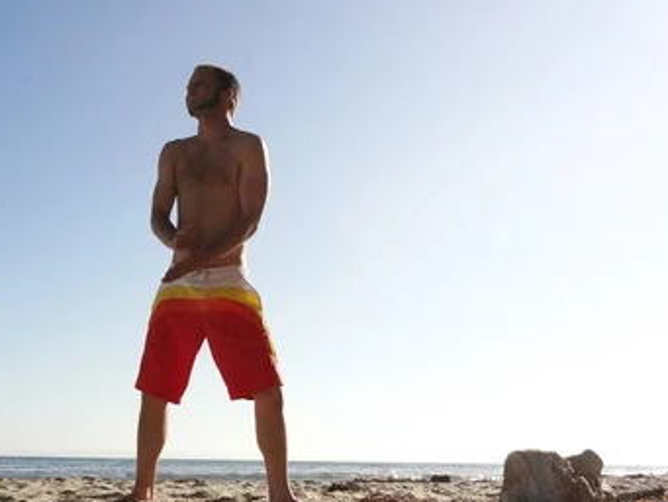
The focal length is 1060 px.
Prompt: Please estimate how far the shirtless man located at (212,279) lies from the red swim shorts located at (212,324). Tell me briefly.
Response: Close to 0.2 m.

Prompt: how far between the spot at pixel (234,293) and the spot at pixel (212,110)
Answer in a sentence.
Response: They're about 0.9 m apart.

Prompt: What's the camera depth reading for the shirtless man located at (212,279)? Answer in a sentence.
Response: I'd say 4.3 m.

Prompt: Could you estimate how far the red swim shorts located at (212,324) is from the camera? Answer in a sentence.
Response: Its depth is about 4.3 m.

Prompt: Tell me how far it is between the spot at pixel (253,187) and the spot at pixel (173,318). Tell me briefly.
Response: Just about 0.7 m.

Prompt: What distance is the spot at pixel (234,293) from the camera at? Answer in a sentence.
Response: Its depth is about 4.3 m.

